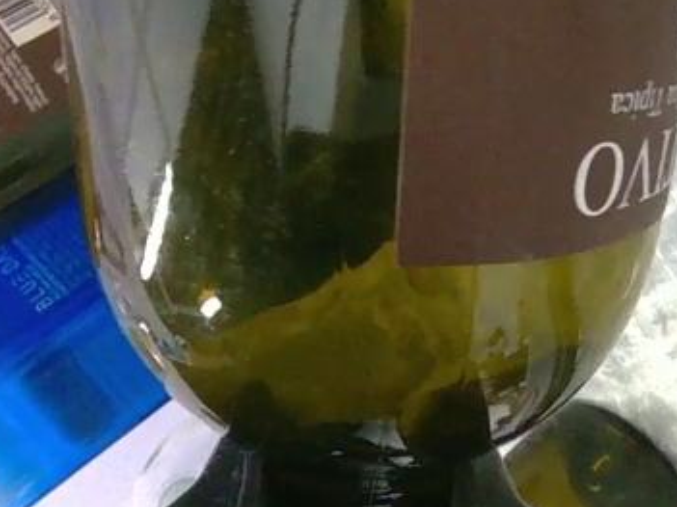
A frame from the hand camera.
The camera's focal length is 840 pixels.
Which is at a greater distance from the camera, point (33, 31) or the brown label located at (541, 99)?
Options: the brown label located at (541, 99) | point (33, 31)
point (33, 31)
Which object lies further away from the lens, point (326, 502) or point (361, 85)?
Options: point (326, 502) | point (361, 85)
point (326, 502)
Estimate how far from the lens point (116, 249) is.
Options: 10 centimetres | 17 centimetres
10 centimetres
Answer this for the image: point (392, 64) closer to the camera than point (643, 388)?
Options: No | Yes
Yes
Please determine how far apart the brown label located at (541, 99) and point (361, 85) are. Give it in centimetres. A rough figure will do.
2 centimetres.
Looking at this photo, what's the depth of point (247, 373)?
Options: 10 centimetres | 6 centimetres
10 centimetres
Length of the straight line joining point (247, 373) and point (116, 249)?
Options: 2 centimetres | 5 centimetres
2 centimetres
